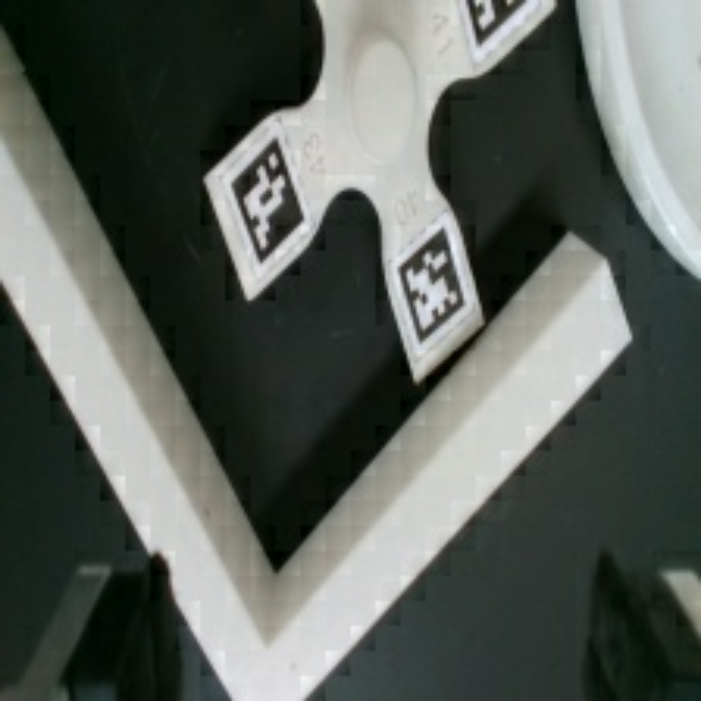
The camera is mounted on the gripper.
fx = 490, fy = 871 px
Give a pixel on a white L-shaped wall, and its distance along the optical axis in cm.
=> (189, 439), 20.1 cm
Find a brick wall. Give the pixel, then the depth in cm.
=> This photo doesn't show any brick wall.
